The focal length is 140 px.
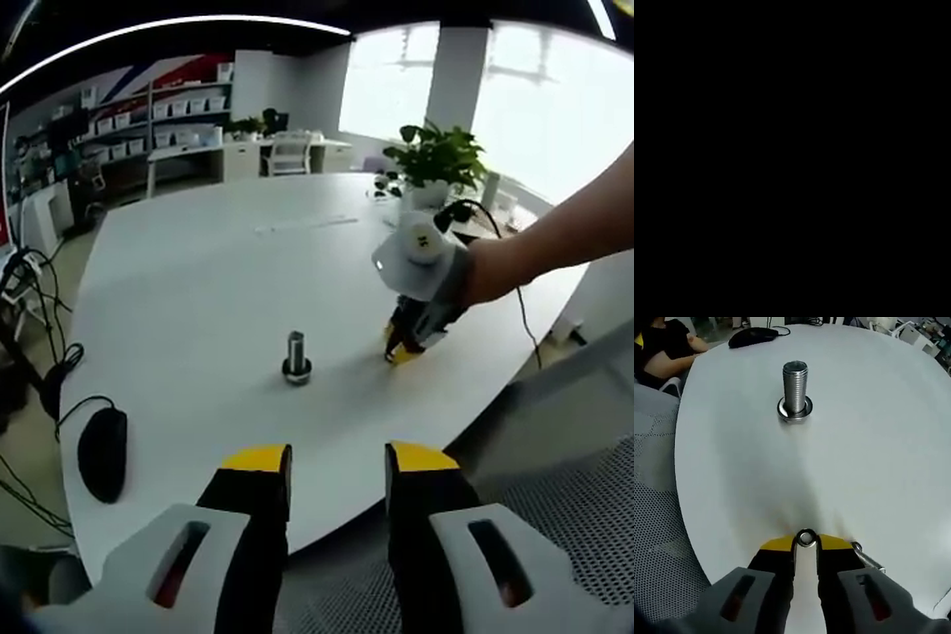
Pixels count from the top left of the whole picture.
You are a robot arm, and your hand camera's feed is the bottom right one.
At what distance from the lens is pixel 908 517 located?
12.1 cm

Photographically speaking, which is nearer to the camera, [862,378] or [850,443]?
[850,443]

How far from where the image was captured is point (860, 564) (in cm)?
6.1

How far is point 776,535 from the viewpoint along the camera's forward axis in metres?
0.125

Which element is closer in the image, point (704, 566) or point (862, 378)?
point (704, 566)

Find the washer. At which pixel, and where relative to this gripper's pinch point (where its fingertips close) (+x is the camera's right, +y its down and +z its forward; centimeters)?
(806, 537), offset (-0.6, 0.4, -0.7)

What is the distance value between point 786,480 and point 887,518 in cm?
11.9

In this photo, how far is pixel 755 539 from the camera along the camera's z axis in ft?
0.410

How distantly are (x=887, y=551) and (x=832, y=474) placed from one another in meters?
0.116

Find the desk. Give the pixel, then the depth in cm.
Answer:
(897,449), 13.8 cm

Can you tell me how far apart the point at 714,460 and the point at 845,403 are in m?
0.174

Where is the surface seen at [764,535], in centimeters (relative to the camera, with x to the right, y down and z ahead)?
(-2.8, 5.8, 12.6)

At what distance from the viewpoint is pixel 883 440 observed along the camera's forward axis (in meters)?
0.140

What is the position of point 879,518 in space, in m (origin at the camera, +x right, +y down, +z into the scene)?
(0.093, 0.047, 0.124)

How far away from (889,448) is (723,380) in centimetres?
26.6

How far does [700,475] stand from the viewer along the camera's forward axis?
0.139m

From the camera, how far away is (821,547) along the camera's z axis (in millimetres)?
86

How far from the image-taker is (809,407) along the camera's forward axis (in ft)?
0.427

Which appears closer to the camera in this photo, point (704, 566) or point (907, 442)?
point (704, 566)

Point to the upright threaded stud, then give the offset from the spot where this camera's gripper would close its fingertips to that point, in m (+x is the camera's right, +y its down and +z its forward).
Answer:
(795, 388), offset (-0.017, -0.127, -0.027)
